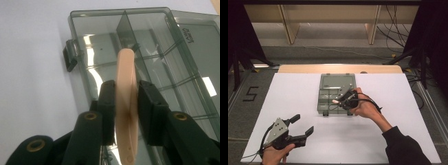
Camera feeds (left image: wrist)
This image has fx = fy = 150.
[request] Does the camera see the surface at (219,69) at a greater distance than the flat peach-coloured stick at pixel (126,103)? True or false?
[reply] true
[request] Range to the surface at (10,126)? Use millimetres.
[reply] 147 mm.
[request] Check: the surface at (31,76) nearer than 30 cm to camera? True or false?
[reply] true
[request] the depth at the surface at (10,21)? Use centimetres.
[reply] The depth is 18.1 cm.
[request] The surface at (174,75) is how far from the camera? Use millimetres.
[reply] Its depth is about 208 mm.
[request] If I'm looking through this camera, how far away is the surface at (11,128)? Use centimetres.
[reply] It's about 14.7 cm away.
